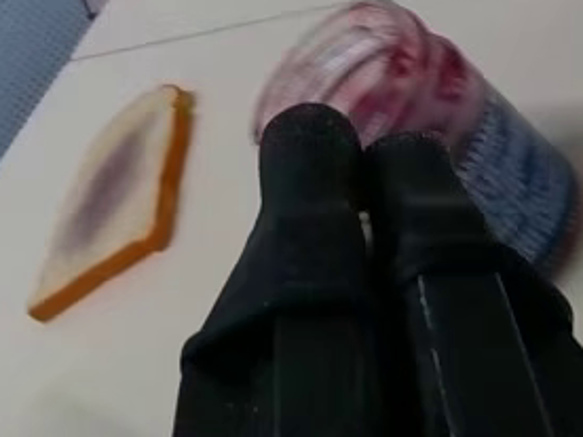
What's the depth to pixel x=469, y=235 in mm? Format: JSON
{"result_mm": 75}
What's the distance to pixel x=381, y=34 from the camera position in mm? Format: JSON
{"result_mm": 202}
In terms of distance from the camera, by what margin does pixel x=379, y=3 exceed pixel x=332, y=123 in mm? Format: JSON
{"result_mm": 116}
